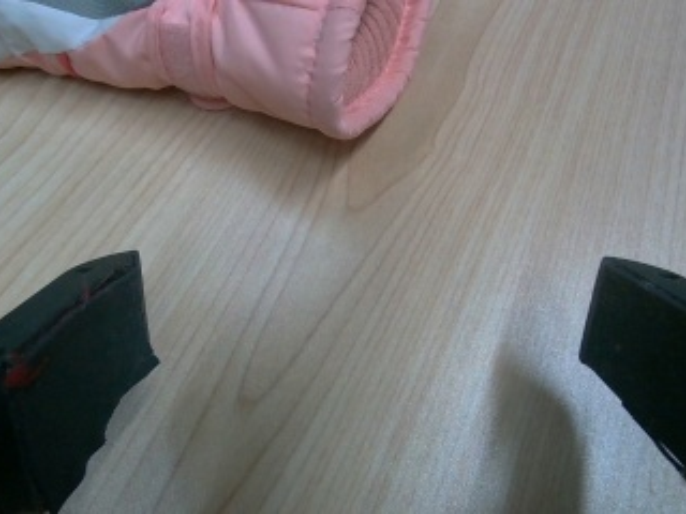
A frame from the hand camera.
i need the depth for pixel (659, 206)
I need it in m. Return JSON.
Answer:
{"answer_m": 0.131}
What's the range from the camera to pixel (65, 407), in m? Return JSON.
Answer:
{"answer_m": 0.065}
What's the z-distance of pixel (48, 388) from the camera, in m? Return JSON.
Answer:
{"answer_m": 0.061}
How far off is pixel (406, 345) from whoever took this picture, in m? Return JSON.
Answer:
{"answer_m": 0.110}
